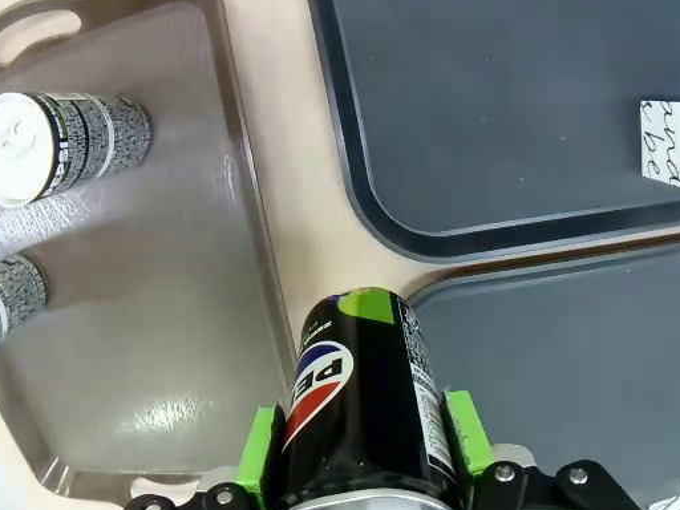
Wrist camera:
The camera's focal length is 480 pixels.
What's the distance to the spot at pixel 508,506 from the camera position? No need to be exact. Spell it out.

nine centimetres

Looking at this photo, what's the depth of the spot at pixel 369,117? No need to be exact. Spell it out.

twenty-eight centimetres

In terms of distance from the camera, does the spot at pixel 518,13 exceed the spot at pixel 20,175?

yes

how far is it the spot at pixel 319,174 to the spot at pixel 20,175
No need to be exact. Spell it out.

seventeen centimetres

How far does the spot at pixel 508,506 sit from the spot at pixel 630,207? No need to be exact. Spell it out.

twenty-seven centimetres

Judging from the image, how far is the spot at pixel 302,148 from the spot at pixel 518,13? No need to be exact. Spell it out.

sixteen centimetres

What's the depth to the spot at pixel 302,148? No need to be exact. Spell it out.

twenty-nine centimetres

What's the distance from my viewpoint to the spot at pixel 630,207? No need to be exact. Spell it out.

twenty-eight centimetres

